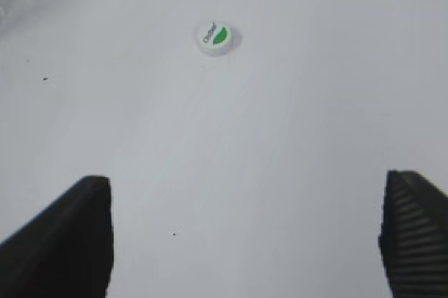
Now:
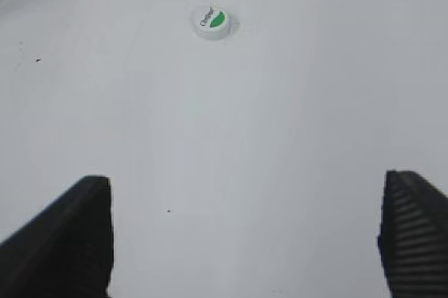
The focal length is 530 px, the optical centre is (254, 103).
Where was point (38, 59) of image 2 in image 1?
[45, 78]
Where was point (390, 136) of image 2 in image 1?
[388, 154]
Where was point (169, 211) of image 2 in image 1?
[174, 231]
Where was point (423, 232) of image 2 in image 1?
on the gripper
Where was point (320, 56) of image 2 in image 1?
[321, 71]
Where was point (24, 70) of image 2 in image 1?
[31, 88]
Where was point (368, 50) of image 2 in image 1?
[369, 64]
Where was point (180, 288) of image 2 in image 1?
out of view
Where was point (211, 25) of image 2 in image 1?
[214, 41]
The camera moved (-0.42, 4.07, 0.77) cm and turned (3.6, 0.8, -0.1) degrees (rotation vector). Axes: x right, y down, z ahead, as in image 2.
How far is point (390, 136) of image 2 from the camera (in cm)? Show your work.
Match in image 1: (388, 154)
Lens distortion: small
Without the rotation = (388, 154) rotated by (-3.6, -0.8, 0.1) degrees = (381, 188)
Parallax in y = 188 - 136 = 52 px
Pixels from centre = 188 - 103 = 85 px
Depth = (focal length · move down - pixels from centre · move ahead) / parallax = (530 · 4.07 - 85 · 0.77) / 52 = (2157.1 - 65.45) / 52 = 2091.65 / 52 = 40.2 cm
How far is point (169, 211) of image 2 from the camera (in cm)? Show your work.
Match in image 1: (174, 231)
Lens distortion: small
Without the rotation = (174, 231) rotated by (-3.6, -0.8, 0.1) degrees = (165, 267)
Parallax in y = 267 - 211 = 56 px
Pixels from centre = 267 - 103 = 164 px
Depth = (focal length · move down - pixels from centre · move ahead) / parallax = (530 · 4.07 - 164 · 0.77) / 56 = (2157.1 - 126.28) / 56 = 2030.82 / 56 = 36.3 cm
